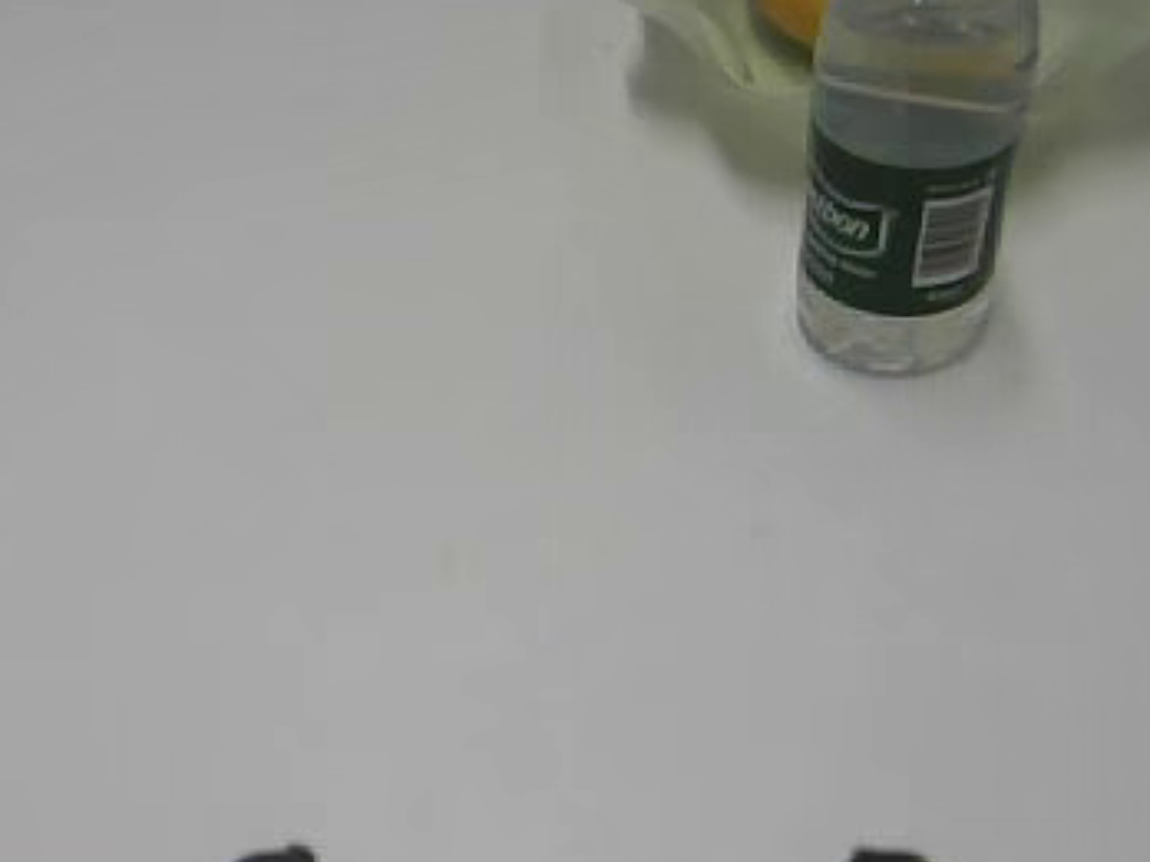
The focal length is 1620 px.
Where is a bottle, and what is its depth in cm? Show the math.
Position in the image: (930, 14)
Opposite edges: (813, 76), (1030, 92)
Apparent size = sqrt((1030 - 813)^2 + (92 - 76)^2) = 218 px
Real size: about 5.7 cm
Distance = focal length * real size / apparent size = 1620 * 5.7 / 218 = 42.4 cm
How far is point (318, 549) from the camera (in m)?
0.46
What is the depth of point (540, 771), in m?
0.41
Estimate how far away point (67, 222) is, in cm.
56.4
